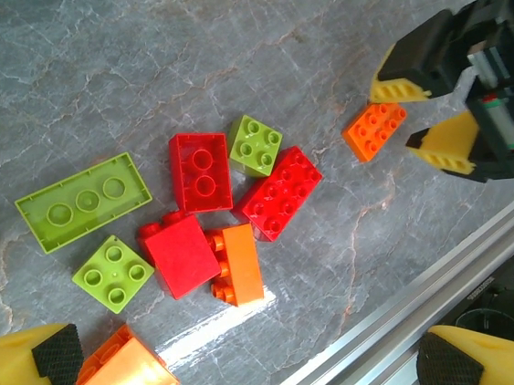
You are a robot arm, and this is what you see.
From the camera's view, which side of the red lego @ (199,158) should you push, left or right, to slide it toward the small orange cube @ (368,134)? left
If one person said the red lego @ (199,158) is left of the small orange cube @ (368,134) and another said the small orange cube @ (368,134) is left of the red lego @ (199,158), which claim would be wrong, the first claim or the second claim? the second claim
